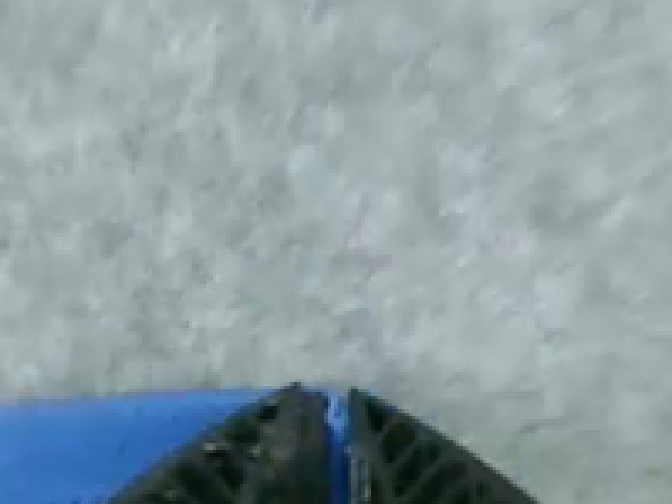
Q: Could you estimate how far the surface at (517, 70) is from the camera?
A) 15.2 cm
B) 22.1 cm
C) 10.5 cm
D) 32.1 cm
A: A
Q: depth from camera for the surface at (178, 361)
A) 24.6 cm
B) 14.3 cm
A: B
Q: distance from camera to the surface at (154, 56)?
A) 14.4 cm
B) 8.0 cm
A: A
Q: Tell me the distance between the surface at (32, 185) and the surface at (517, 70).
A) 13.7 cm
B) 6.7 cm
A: B
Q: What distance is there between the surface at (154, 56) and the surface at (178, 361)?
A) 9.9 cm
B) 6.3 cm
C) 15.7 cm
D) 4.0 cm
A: D
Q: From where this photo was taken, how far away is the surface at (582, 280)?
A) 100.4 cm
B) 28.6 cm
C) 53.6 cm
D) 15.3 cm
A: D
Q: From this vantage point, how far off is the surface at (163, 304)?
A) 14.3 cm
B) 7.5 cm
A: A
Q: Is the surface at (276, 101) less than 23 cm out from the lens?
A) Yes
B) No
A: A
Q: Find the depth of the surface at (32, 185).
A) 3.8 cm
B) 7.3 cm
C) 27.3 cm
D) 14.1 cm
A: D
